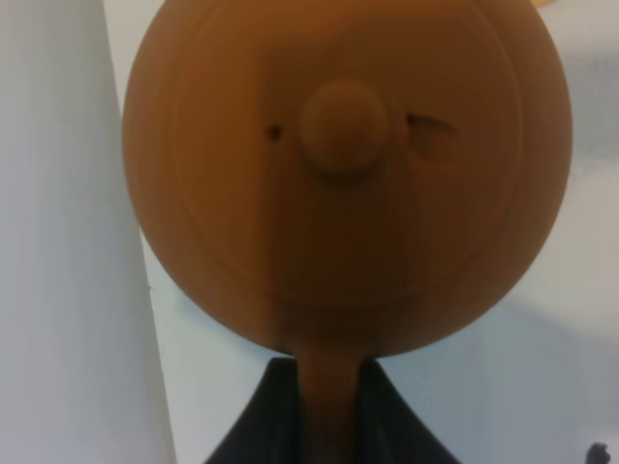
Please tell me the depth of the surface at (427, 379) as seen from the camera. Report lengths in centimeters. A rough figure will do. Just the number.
22
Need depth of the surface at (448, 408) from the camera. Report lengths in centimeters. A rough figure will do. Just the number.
21
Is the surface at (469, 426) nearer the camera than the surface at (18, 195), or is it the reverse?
surface at (469, 426)
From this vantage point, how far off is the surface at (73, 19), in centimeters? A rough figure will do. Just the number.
28
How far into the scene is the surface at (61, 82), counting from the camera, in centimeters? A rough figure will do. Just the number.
28
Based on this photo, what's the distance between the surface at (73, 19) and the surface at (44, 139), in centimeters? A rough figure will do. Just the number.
6
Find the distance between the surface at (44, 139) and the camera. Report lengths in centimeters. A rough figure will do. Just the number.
27
